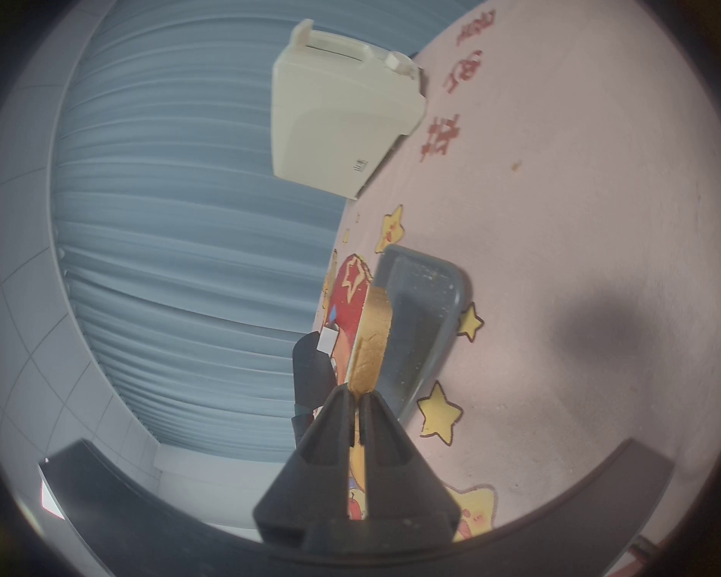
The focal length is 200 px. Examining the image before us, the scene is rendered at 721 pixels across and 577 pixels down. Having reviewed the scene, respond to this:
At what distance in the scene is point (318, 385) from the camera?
0.27 m

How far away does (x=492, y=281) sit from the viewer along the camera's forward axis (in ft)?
0.29

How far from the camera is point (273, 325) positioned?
111.7cm

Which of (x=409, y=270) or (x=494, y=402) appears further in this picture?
(x=409, y=270)

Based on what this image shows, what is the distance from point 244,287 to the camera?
39.02 inches

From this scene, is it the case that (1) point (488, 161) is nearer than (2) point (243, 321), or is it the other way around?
(1) point (488, 161)

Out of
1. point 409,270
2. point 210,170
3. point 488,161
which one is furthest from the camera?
point 210,170

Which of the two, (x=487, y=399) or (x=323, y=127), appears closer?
(x=487, y=399)

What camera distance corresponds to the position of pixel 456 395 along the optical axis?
9.6 centimetres

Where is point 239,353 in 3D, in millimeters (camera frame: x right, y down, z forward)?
(-822, 443, 1189)

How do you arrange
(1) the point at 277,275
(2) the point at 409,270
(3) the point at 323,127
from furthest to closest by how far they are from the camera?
(1) the point at 277,275 → (3) the point at 323,127 → (2) the point at 409,270

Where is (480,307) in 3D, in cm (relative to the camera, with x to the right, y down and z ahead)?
(6.3, 1.0, 9.4)

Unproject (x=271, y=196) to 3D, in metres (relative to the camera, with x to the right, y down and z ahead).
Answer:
(-0.407, -0.418, 0.805)

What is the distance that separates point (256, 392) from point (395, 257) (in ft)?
5.92

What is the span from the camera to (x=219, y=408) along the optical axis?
1.47 m

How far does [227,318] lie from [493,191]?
1287mm

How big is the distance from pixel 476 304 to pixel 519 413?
0.06m

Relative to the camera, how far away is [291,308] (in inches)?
44.54

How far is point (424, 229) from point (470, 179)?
5.2cm

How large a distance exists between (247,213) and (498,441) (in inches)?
40.87

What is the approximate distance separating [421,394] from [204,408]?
2.33 m

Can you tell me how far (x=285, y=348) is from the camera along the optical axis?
1242 mm

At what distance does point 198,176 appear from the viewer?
0.67 meters
